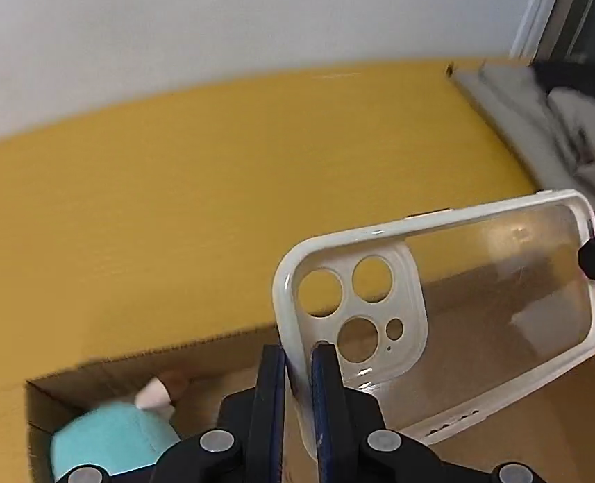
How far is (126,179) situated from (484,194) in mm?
443

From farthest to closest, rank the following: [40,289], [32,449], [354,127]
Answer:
[354,127] → [40,289] → [32,449]

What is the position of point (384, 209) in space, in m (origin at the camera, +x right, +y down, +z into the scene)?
(0.098, -0.036, 0.475)

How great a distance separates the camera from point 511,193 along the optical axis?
51.1 centimetres

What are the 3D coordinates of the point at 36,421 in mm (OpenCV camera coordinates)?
(-184, 127, 240)

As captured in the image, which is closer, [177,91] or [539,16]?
[177,91]

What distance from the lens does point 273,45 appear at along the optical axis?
0.588 metres

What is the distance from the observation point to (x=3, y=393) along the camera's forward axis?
1.029 feet

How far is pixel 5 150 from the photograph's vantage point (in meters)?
0.503

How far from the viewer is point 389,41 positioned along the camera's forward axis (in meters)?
0.647

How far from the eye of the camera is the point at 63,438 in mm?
233

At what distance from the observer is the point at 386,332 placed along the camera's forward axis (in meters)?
0.141

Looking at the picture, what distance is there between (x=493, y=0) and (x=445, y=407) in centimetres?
76.5

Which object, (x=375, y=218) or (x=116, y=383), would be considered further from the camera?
(x=375, y=218)

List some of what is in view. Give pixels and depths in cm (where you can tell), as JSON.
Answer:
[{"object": "open cardboard box", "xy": [543, 434], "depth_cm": 32.2}, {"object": "clear phone case", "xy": [467, 316]}]

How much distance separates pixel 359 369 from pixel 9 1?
0.560 m

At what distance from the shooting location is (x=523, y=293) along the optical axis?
165 millimetres

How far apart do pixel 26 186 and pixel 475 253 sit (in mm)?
522
